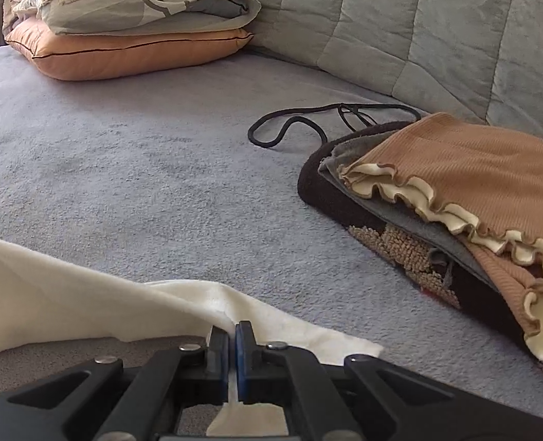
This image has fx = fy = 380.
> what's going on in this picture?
a black gripper is holding a piece of cream fabric over a soft grey surface, with folded fabric items and cushions nearby.
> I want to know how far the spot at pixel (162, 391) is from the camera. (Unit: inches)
Approximately 2.7 in.
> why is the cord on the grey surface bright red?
it's not red, it's black.
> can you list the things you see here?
a black gripper, a cream cloth, a pile of folded fabric with a ruffled edge, a black cord, an orange cushion with folded fabric on it, and a grey quilted backrest.
